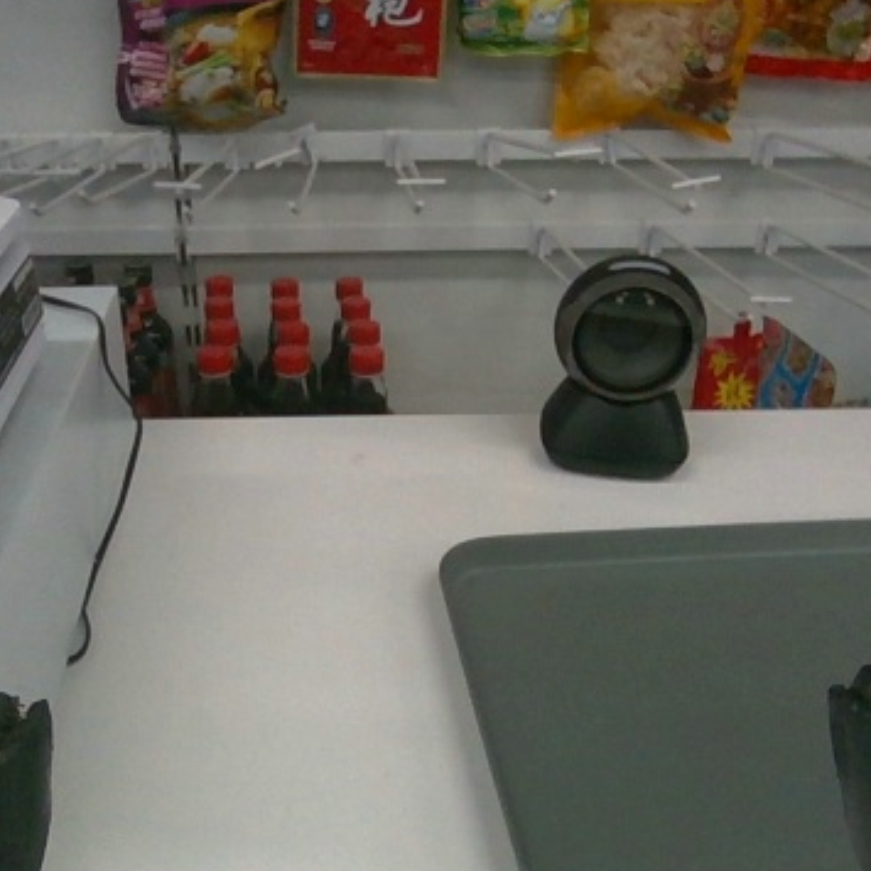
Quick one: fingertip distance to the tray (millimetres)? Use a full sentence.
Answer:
From the fingertips, the distance to the tray comes to 337mm.
